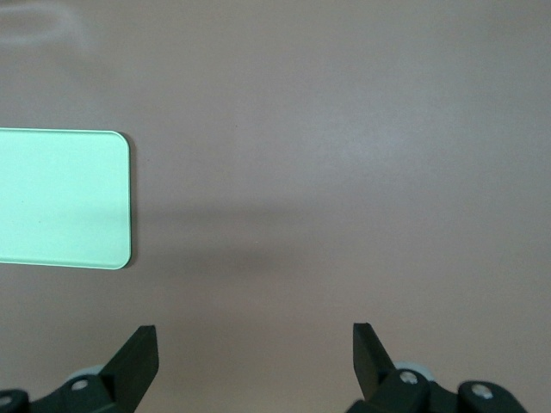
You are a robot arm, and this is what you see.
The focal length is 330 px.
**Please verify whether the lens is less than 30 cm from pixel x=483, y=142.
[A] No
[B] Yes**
[A]

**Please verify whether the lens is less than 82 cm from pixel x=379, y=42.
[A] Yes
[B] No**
[A]

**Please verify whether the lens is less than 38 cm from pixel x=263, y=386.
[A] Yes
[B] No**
[B]

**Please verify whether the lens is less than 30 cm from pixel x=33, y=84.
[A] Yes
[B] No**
[B]

